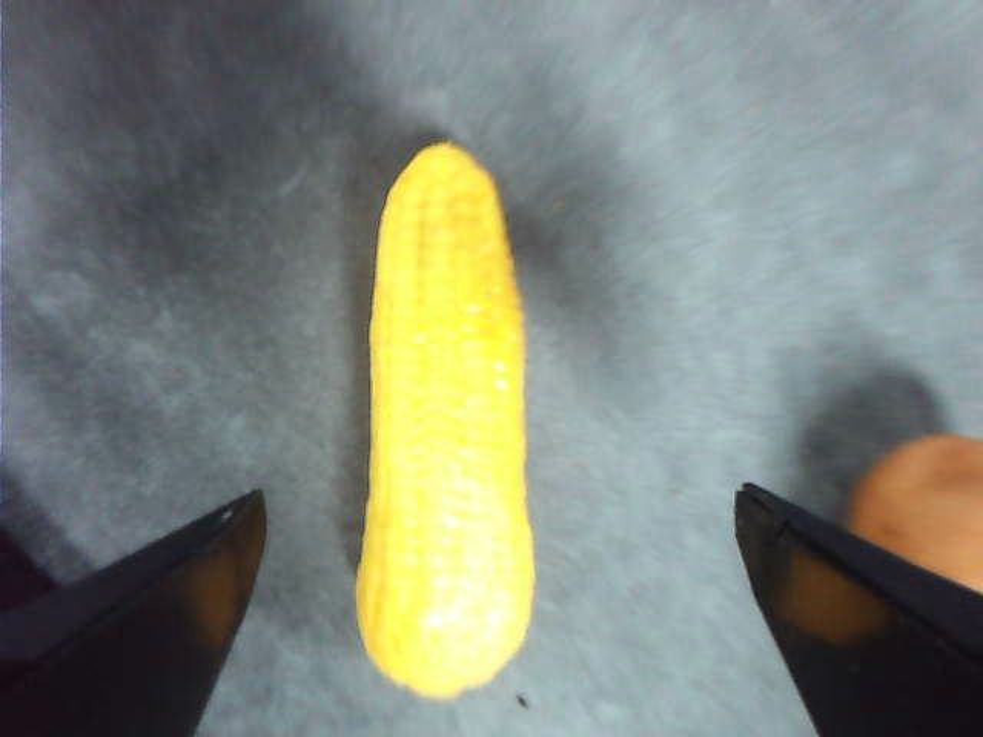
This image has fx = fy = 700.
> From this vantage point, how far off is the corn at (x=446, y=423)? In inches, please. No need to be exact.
Maybe 7 inches.
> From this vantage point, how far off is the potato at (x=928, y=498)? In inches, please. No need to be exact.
Maybe 7 inches.
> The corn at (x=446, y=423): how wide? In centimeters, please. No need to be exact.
Approximately 4 centimeters.
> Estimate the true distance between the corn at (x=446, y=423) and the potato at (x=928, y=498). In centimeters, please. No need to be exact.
Straight line: 12 centimeters.
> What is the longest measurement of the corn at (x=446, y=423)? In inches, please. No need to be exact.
I'd say 5 inches.
